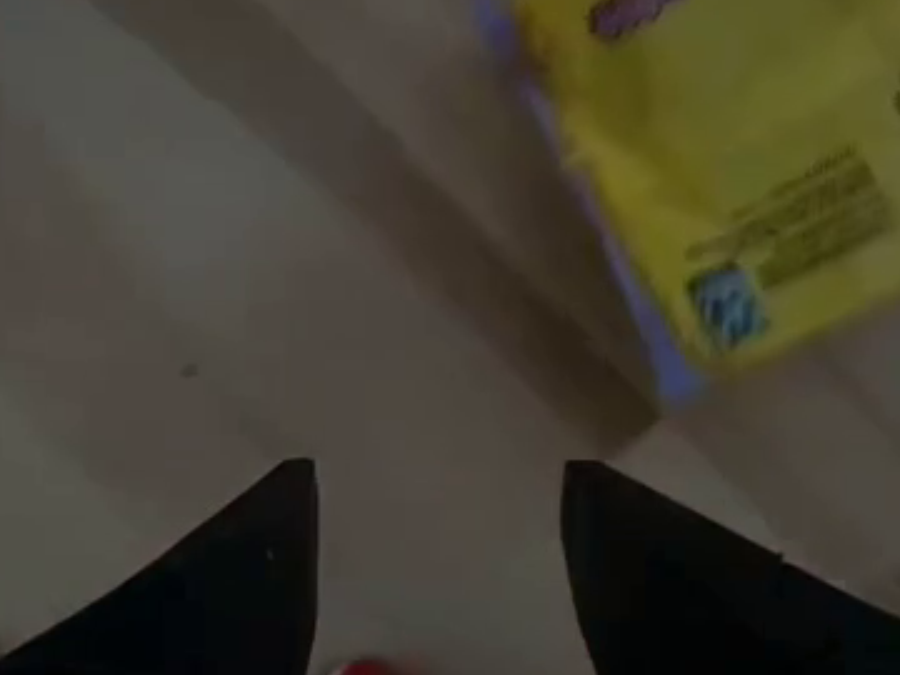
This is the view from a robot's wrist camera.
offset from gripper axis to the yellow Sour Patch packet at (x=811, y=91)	6 cm right / 5 cm up
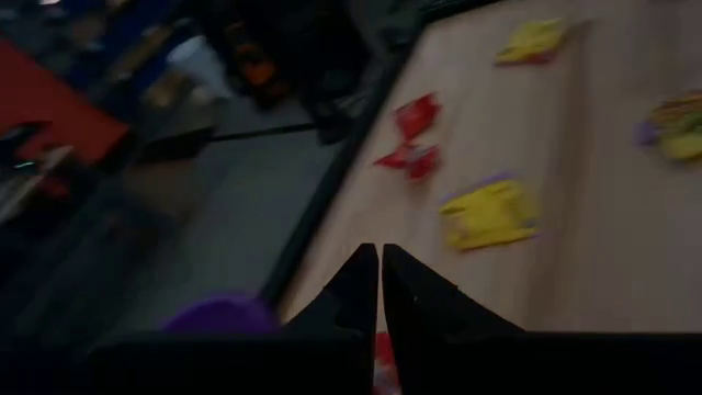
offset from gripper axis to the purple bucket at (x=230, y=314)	10 cm left / 11 cm down
